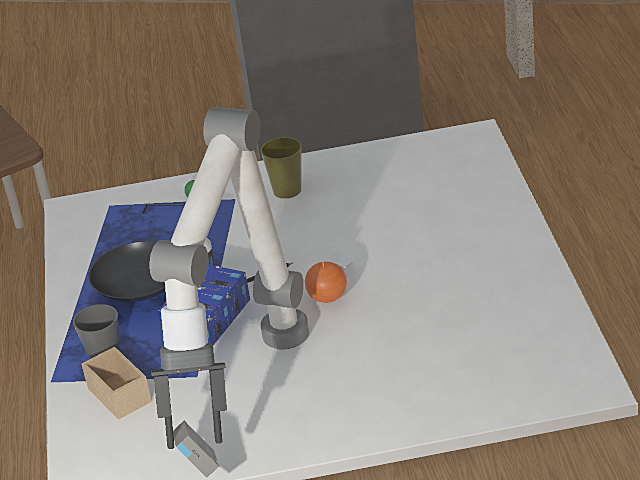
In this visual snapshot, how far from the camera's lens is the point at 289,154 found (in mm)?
3149

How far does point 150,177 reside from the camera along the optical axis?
4.991 metres

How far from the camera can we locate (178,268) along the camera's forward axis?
234.9 centimetres

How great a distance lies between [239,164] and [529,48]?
2.896m

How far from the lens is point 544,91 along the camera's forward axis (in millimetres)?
5155

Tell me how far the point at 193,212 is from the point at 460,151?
3.217ft

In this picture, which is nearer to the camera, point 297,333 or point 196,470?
point 196,470

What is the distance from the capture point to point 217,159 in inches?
94.43

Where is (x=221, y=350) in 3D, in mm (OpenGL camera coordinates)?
(-179, -201, -2757)

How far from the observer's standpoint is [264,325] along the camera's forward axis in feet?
9.007

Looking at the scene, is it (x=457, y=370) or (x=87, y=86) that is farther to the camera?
(x=87, y=86)

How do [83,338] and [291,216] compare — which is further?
[291,216]

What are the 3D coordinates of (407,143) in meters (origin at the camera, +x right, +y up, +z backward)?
(0.188, 0.207, -3.261)

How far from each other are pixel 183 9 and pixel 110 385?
136.97 inches

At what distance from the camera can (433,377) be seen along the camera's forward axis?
8.630ft

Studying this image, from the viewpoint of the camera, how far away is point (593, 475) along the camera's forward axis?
3.661m

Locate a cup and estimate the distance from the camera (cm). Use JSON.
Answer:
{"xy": [97, 329], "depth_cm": 278.5}

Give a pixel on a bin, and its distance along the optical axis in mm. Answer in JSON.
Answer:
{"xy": [116, 382], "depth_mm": 2710}

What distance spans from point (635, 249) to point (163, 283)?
188.3 centimetres
